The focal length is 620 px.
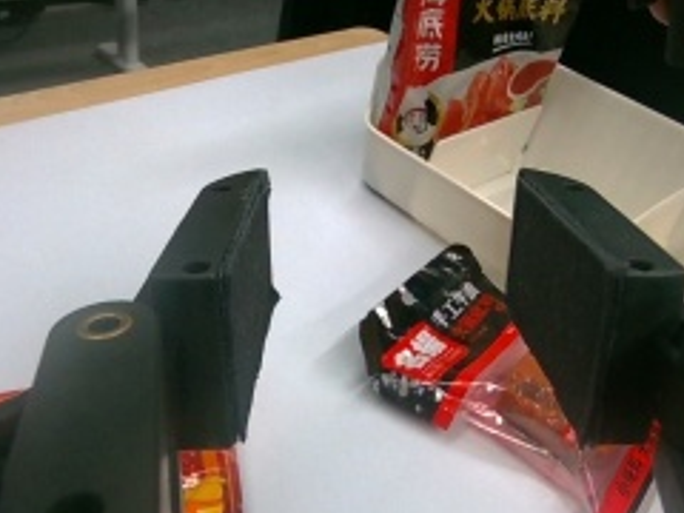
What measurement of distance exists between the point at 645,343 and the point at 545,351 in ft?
0.064

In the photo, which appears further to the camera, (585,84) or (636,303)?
(585,84)

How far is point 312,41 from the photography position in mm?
680

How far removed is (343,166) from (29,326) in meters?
0.245

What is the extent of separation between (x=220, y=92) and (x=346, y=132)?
11.4 cm

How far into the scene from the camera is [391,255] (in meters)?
0.393

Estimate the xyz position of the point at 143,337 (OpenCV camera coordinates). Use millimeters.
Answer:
(-23, 9, 72)

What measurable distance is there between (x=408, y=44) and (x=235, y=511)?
0.907 feet

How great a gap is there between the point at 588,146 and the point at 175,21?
7.045ft

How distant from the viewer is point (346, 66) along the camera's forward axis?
612 millimetres

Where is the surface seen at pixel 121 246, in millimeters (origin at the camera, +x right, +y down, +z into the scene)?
(-127, -6, 357)

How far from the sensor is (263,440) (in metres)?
0.275

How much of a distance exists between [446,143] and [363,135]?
5.28 inches

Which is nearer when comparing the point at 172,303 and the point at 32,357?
the point at 172,303

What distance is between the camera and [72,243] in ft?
1.152

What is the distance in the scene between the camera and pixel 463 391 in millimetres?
291

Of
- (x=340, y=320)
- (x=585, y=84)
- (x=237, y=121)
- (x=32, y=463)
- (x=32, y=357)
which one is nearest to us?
(x=32, y=463)

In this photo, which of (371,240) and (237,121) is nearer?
(371,240)

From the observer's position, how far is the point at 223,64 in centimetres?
59.7

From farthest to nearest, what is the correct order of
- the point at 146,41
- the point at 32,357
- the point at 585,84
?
the point at 146,41 > the point at 585,84 > the point at 32,357

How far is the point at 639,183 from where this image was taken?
42.7 centimetres

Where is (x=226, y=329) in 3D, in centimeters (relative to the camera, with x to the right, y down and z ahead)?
(-1.5, 0.9, 8.0)

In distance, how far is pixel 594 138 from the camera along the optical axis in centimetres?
44.2
